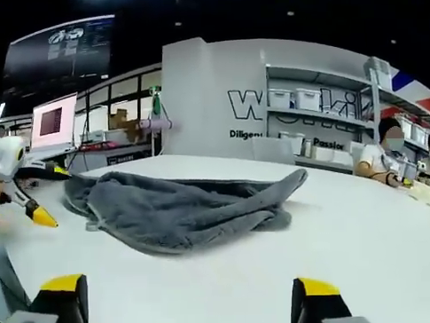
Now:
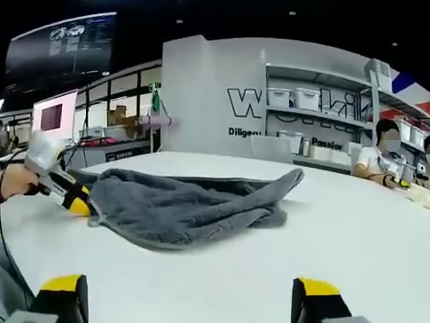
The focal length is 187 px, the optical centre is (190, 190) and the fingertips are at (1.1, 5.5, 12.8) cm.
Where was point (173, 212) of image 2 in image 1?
[173, 215]
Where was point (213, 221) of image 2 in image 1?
[214, 224]
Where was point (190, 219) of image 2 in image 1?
[190, 222]
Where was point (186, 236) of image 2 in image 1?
[186, 240]
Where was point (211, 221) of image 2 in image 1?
[212, 224]
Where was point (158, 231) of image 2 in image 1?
[157, 234]
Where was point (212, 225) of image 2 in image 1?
[213, 229]
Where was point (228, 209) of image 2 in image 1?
[230, 211]
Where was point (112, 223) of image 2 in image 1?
[110, 227]
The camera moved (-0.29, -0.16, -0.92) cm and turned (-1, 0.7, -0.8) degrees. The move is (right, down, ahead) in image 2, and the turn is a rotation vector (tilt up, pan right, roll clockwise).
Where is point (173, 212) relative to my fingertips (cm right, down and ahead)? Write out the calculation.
Same point in image 1: (173, 215)
Lens distortion: small
Corrected for the turn = (173, 215) rotated by (1, -0.7, 0.8) degrees = (170, 211)
Parallax in x = 170 − 173 = -3 px, too small to triangulate
Depth by eye ≈ 33.9 cm
Right of the camera = (x − centre x) × depth / focal length = (173 − 190) × 33.9 / 187 = -3.1 cm
Down from the camera = (y − centre y) × depth / focal length = (212 − 190) × 33.9 / 187 = 4.0 cm
Offset = (right, down, depth) − fingertips = (-3.1, 4.0, 33.9) − (1.1, 5.5, 12.8) = (-4.2, -1.5, 21.1) cm
Would the fingertips close on that exact spot? no
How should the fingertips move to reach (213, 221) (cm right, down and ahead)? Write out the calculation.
Same point in image 1: (214, 224)
Lens distortion: small
Corrected for the turn = (214, 224) rotated by (1, -0.7, 0.8) degrees = (211, 221)
Parallax in x = 211 − 213 = -2 px, too small to triangulate
Depth by eye ≈ 29.0 cm
Right of the camera = (x − centre x) × depth / focal length = (213 − 190) × 29.0 / 187 = 3.6 cm
Down from the camera = (y − centre y) × depth / focal length = (221 − 190) × 29.0 / 187 = 4.8 cm
Offset = (right, down, depth) − fingertips = (3.6, 4.8, 29.0) − (1.1, 5.5, 12.8) = (2.5, -0.7, 16.2) cm
Would the fingertips close on that exact spot? no
